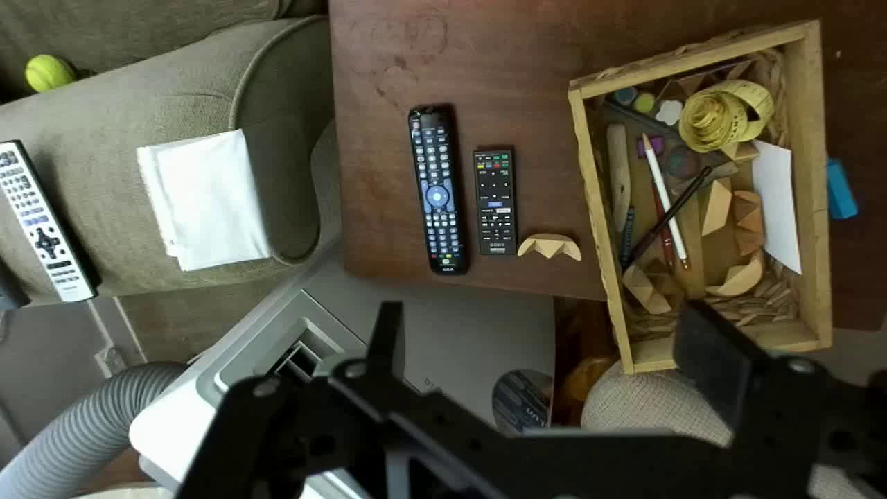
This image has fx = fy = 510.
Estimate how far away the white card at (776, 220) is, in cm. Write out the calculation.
Actual size ≈ 12.7 cm
Opposite edges: (770, 144), (780, 262)
Size in pixels = √((780 - 770)² + (262 - 144)²) = 118 px
Distance = focal length × actual size / size in pixels = 510 × 12.7 / 118 = 54.9 cm
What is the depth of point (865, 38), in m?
0.492
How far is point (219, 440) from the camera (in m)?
0.092
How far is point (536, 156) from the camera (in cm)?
59.5
